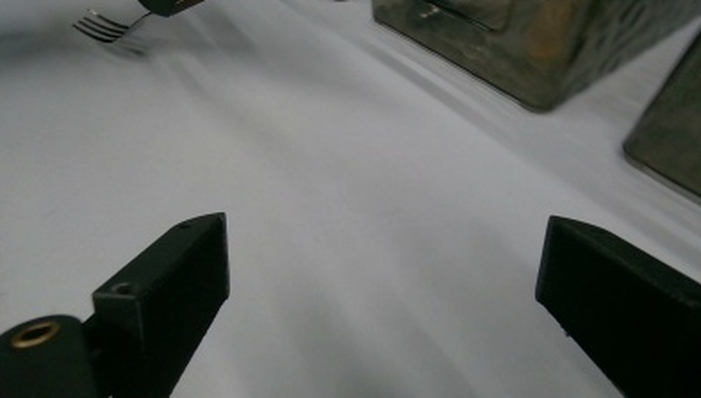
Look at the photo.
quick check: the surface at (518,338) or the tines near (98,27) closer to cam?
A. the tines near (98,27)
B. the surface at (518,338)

B

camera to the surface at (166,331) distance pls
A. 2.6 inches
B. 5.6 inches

A

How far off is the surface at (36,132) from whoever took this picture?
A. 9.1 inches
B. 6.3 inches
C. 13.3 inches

A

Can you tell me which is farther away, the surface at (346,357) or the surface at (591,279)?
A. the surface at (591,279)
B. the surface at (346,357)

B

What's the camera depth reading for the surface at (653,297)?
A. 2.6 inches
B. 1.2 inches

A

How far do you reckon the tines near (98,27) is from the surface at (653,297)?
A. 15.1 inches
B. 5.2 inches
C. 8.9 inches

A

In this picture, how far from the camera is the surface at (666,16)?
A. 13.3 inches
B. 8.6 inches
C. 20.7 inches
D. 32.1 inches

B

